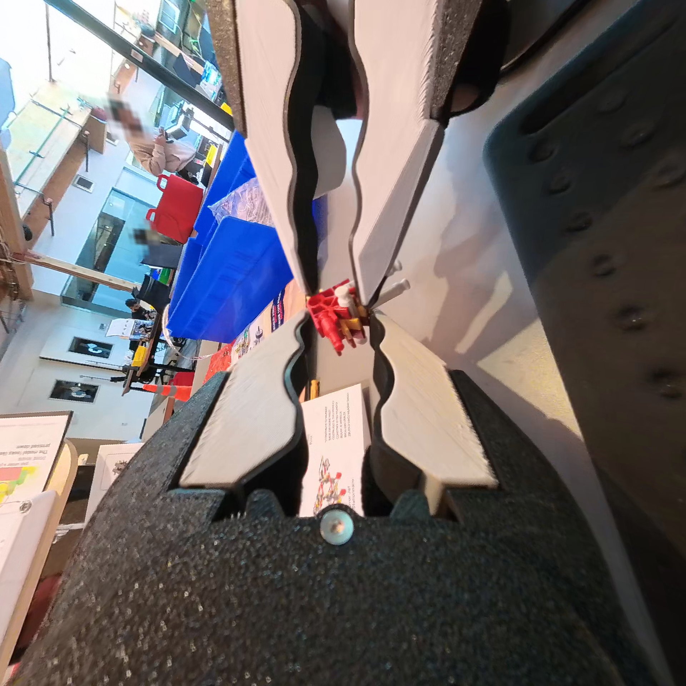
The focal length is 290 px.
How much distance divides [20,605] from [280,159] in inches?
18.55

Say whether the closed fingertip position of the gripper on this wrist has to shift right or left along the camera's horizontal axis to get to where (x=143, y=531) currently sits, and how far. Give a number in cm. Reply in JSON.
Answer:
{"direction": "left", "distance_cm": 3.8}

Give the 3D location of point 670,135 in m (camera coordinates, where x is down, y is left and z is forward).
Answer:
(-0.069, -0.109, 0.096)

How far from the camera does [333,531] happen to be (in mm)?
52

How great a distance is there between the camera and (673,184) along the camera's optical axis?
3.62 inches

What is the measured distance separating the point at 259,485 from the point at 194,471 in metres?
0.015

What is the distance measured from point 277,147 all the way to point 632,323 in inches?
5.28

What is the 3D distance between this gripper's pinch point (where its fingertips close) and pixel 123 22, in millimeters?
7110

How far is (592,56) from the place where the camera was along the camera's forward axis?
0.402 ft

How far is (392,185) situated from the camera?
92 mm

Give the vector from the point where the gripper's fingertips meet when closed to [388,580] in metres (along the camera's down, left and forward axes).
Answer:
(0.052, -0.007, -0.107)

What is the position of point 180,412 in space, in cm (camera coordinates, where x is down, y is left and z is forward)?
(1.9, 4.5, 7.9)

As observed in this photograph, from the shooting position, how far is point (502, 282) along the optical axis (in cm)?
14.8

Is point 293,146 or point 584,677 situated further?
point 293,146

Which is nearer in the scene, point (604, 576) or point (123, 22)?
point (604, 576)

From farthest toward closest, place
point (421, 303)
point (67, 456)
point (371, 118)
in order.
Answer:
point (67, 456) → point (421, 303) → point (371, 118)

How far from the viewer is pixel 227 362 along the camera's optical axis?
1.558 ft

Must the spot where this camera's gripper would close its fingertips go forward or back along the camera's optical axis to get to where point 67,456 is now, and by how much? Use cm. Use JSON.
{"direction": "forward", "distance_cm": 18.9}

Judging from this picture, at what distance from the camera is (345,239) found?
287 mm

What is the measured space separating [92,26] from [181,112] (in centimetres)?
176.9

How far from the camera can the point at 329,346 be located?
255 mm

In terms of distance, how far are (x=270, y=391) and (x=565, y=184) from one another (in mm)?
142

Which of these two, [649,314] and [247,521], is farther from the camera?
[649,314]

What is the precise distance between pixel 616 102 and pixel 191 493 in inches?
7.58

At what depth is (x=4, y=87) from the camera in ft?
9.523

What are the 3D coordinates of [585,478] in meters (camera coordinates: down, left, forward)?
(0.049, -0.088, 0.104)

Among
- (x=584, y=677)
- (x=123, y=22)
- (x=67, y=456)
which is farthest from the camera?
(x=123, y=22)
